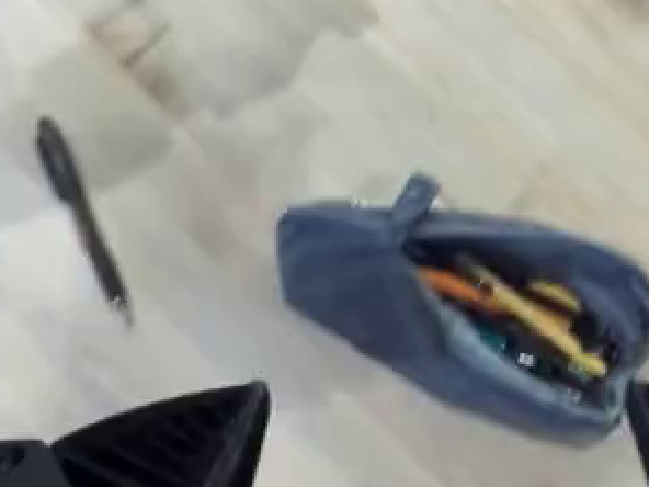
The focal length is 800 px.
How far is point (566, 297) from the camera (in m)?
0.498
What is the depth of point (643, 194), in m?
0.548
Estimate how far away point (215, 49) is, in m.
0.537
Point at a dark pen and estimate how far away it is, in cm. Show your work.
Position in the image: (84, 218)
Endpoints: (41, 120), (116, 307)
Span in pixels = √((116 − 41)² + (307 − 120)²) = 201 px
Real span ≈ 13.0 cm
Distance = focal length × real span / span in pixels = 800 × 13.0 / 201 = 51.7 cm
